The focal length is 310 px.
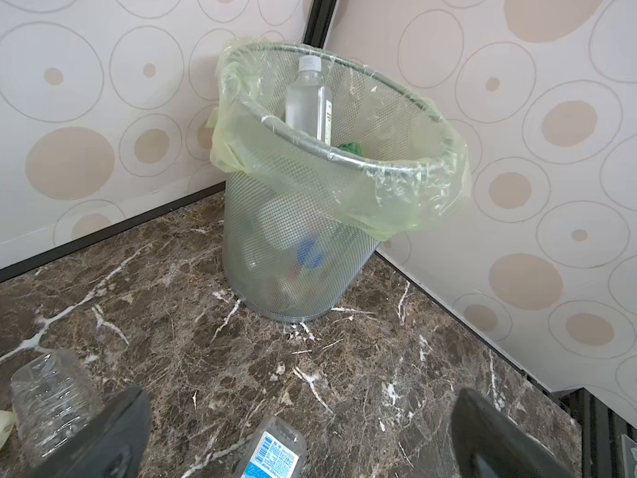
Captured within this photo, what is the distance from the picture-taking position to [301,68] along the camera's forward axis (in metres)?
0.412

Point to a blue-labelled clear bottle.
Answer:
(268, 464)

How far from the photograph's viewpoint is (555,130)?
0.453 metres

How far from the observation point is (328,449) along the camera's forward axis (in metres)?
0.367

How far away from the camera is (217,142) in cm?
33.5

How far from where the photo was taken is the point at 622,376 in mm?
531

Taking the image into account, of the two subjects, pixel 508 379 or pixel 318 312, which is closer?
pixel 318 312

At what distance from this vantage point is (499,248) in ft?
1.842

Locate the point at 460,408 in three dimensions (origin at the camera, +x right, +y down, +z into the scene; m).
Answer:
(0.042, 0.047, 0.095)

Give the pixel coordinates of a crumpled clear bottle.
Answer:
(50, 394)

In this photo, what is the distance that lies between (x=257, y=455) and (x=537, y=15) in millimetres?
595

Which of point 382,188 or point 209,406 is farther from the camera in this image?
point 209,406

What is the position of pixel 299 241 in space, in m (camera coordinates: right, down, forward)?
(-0.022, 0.003, 0.335)

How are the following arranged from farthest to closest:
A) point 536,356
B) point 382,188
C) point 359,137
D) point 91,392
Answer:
point 536,356 → point 359,137 → point 91,392 → point 382,188

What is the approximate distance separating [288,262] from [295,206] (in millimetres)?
89

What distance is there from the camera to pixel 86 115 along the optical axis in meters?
0.371

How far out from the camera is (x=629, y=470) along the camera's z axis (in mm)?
486

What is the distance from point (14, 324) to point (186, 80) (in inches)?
14.58

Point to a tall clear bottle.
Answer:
[309, 99]

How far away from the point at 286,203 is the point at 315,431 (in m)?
0.262
